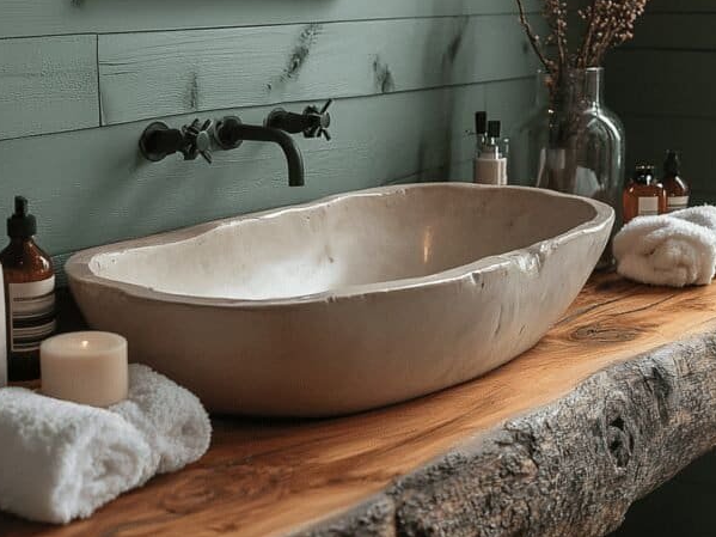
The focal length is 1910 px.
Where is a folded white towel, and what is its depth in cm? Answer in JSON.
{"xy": [677, 246], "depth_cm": 230.0}
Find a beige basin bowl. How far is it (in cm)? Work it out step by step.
Location: (347, 293)
Edge pixels: (93, 327), (597, 261)
Apparent size = √((597 - 93)² + (327 - 261)²) = 508 px
Physical size ≈ 50.2 cm
Distance from the camera = focal length × physical size / apparent size = 1910 × 50.2 / 508 = 188.7 cm
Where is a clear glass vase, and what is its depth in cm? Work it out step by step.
Location: (574, 142)
Edge pixels: (567, 72), (601, 266)
Apparent size = √((601 - 567)² + (266 - 72)²) = 197 px
Physical size ≈ 25.5 cm
Distance from the camera = focal length × physical size / apparent size = 1910 × 25.5 / 197 = 247.2 cm
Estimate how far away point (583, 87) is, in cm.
248.6
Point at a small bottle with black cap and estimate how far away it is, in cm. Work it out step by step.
Location: (28, 292)
Edge pixels: (19, 194), (30, 380)
Apparent size = √((30 - 19)² + (380 - 194)²) = 186 px
Physical size ≈ 18.5 cm
Distance from the camera = focal length × physical size / apparent size = 1910 × 18.5 / 186 = 190.0 cm
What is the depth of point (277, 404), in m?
1.80
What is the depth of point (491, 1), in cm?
267.4
